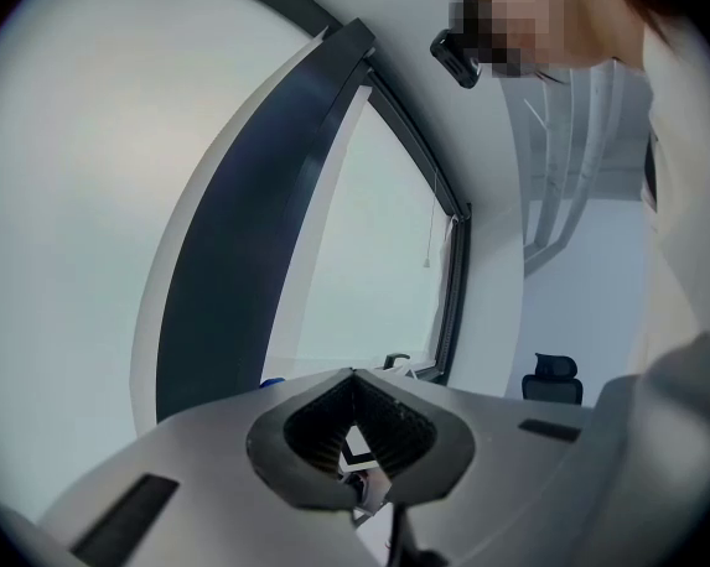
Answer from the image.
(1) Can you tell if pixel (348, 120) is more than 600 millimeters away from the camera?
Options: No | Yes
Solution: No
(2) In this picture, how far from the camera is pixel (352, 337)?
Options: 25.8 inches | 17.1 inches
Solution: 17.1 inches
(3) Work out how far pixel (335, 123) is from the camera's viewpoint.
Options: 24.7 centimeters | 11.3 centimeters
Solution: 24.7 centimeters
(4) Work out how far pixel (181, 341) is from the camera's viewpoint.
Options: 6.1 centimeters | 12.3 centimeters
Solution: 12.3 centimeters
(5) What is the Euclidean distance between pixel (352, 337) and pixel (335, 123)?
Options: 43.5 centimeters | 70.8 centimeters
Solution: 43.5 centimeters
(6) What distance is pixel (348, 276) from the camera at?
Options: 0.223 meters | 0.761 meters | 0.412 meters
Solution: 0.412 meters
